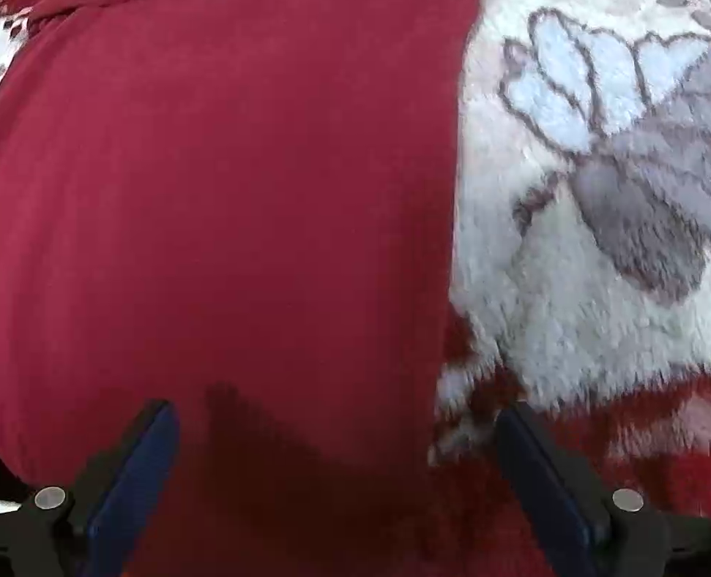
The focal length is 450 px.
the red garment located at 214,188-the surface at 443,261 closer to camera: surface at 443,261
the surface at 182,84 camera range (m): 0.188
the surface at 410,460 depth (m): 0.123
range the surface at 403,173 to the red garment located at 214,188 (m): 0.072
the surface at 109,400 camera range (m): 0.147
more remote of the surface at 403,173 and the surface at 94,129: surface at 94,129
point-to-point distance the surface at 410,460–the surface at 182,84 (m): 0.188
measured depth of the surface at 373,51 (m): 0.168
